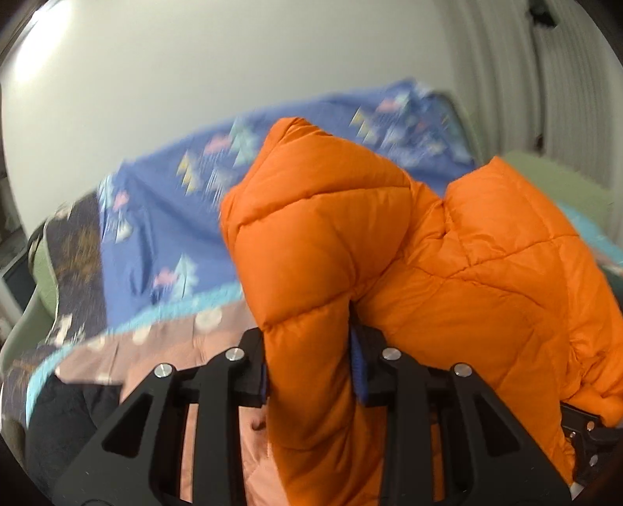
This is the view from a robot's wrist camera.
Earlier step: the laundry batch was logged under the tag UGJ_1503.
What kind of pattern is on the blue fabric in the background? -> It is printed with small trees in pale and pastel colours.
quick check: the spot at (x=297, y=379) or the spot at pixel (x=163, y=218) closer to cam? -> The spot at (x=297, y=379).
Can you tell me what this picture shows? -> Black gripper jaws are at a puffy orange quilted item, with a pile of assorted fabrics and a pale wall behind it.
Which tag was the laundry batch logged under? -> The laundry batch was logged under the tag UGJ_1503.
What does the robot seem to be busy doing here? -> Handling laundry or clothing
